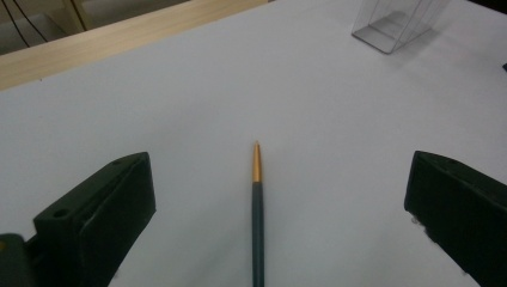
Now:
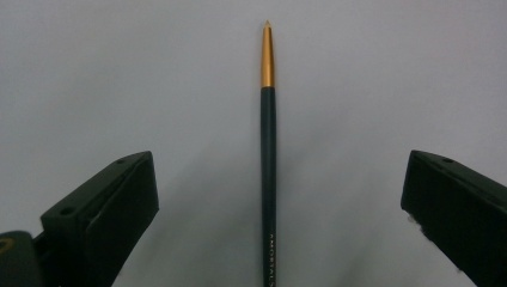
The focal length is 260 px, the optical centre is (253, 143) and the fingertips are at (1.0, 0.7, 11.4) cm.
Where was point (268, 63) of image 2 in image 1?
[257, 166]
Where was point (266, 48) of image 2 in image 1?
[255, 157]
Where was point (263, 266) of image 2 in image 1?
out of view
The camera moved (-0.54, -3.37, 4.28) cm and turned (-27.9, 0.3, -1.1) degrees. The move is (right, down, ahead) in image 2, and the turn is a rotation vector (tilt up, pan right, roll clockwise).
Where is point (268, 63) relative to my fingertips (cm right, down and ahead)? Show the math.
Match in image 1: (257, 166)
Lens distortion: small
Corrected for the turn = (257, 166) rotated by (27.9, -0.3, 1.1) degrees = (257, 34)
Shift in y = 34 − 63 = -29 px
Pixels from centre = 34 − 143 = -109 px
Depth = (focal length × move down − pixels from centre × move ahead) / shift = (260 × (-3.37) − (-109) × 4.28) / (-29) = (-876.2 − (-466.52)) / (-29) = -409.68 / (-29) = 14.1 cm
Right of the camera = (x − centre x) × depth / focal length = (268 − 253) × 14.1 / 260 = 0.8 cm
Down from the camera = (y − centre y) × depth / focal length = (63 − 143) × 14.1 / 260 = -4.3 cm
From the fingertips = (right, down, depth) − fingertips = (0.8, -4.3, 14.1) − (1.0, 0.7, 11.4) = (-0.2, -5.0, 2.7) cm
Between the fingers? no
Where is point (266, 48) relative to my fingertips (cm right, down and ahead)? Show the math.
Match in image 1: (255, 157)
Lens distortion: small
Corrected for the turn = (255, 157) rotated by (27.9, -0.3, 1.1) degrees = (255, 23)
Shift in y = 23 − 48 = -25 px
Pixels from centre = 23 − 143 = -120 px
Depth = (focal length × move down − pixels from centre × move ahead) / shift = (260 × (-3.37) − (-120) × 4.28) / (-25) = (-876.2 − (-513.6)) / (-25) = -362.6 / (-25) = 14.5 cm
Right of the camera = (x − centre x) × depth / focal length = (266 − 253) × 14.5 / 260 = 0.7 cm
Down from the camera = (y − centre y) × depth / focal length = (48 − 143) × 14.5 / 260 = -5.3 cm
From the fingertips = (right, down, depth) − fingertips = (0.7, -5.3, 14.5) − (1.0, 0.7, 11.4) = (-0.3, -6.0, 3.1) cm
Between the fingers? no
